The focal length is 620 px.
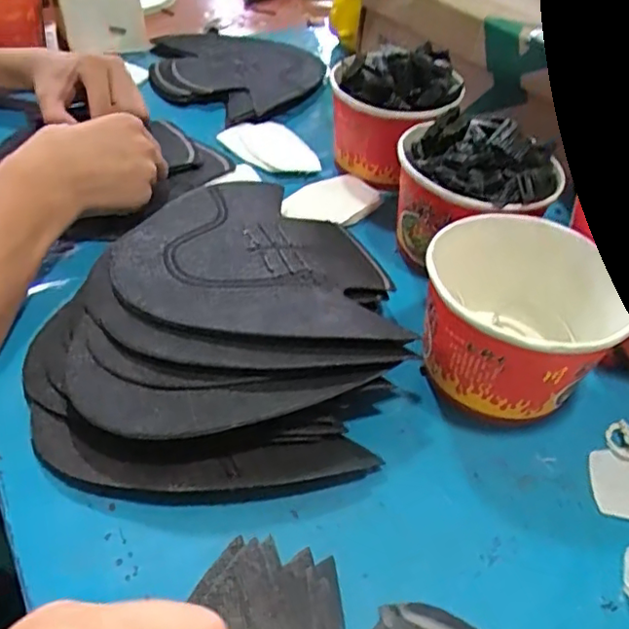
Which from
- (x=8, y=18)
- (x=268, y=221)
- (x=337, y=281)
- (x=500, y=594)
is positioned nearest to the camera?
(x=500, y=594)

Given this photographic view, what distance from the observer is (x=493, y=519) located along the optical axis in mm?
340

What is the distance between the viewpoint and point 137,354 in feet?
1.132

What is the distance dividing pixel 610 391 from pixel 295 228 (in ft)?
0.800

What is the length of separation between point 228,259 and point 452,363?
0.505 ft

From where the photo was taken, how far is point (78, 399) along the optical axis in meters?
0.335

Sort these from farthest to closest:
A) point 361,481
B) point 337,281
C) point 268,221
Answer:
point 268,221 → point 337,281 → point 361,481

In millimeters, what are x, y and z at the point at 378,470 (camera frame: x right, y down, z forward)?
(36, 89, 352)

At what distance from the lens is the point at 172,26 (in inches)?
35.80

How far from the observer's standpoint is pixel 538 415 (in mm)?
381

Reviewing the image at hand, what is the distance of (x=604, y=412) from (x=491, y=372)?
10.3cm

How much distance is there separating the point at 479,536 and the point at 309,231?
0.236 m

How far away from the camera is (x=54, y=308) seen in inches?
16.57

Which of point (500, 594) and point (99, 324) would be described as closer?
point (500, 594)

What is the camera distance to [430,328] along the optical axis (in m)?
0.382

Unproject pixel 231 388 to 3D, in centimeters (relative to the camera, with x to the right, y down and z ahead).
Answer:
(-4.5, 4.0, 33.4)

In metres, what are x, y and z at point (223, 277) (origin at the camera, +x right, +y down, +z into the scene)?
(-0.056, -0.023, 0.382)

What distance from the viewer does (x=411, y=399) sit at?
1.298ft

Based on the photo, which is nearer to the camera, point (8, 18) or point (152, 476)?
point (152, 476)

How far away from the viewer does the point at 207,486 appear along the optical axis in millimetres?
322

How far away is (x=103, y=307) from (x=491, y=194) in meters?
0.269

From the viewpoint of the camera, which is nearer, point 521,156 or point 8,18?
point 521,156

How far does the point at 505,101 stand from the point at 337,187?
196mm
